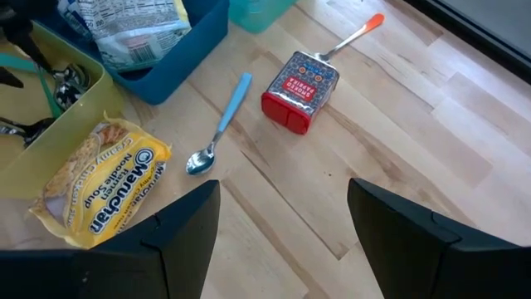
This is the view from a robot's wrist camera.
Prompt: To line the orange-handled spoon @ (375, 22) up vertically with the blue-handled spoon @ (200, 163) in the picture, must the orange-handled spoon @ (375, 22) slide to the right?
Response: no

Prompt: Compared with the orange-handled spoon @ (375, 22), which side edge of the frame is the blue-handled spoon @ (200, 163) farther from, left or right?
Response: right

